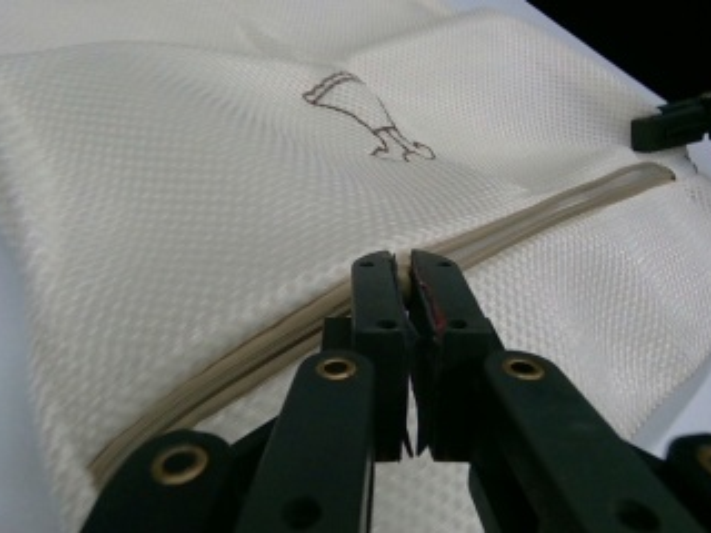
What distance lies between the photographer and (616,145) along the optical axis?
0.339 metres

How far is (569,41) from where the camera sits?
51.6 cm

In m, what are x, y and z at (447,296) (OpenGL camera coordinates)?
(0.017, -0.006, -0.091)

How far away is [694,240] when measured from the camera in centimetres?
28.9

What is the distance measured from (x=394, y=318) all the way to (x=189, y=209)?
4.54 inches

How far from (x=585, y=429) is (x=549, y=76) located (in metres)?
0.357

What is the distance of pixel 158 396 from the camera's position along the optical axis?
0.380 ft

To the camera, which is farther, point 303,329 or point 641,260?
point 641,260

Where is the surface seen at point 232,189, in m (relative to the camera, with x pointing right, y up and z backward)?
(-0.046, 0.029, -0.180)

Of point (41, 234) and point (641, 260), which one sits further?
point (641, 260)

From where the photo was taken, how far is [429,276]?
102mm

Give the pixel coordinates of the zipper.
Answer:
(503, 227)

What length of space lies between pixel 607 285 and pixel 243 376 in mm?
175

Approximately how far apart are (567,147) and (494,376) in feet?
1.004

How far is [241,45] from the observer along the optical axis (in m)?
0.296

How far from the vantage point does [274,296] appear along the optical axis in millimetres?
136

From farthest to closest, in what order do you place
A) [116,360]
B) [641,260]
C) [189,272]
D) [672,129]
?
[672,129], [641,260], [189,272], [116,360]

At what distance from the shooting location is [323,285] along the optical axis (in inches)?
5.59
